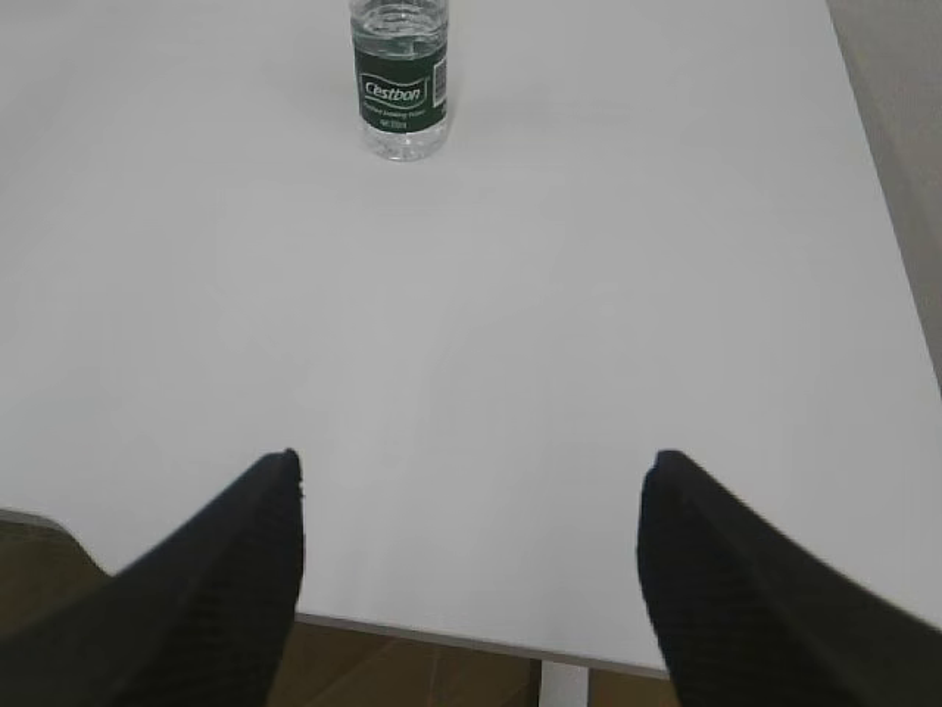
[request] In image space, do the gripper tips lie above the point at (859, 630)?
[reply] yes
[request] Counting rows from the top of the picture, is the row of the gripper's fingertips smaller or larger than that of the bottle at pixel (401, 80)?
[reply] larger
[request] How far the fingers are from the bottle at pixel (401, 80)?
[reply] 371mm
